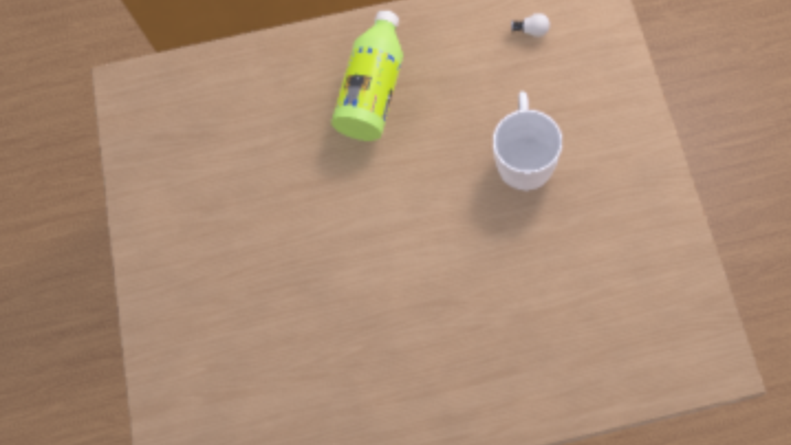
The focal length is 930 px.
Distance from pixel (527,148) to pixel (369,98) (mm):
211
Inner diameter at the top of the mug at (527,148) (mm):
79
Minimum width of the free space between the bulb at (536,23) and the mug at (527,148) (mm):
105
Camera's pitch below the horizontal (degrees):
69
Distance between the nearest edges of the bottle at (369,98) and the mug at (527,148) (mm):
144
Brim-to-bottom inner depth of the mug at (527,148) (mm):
66
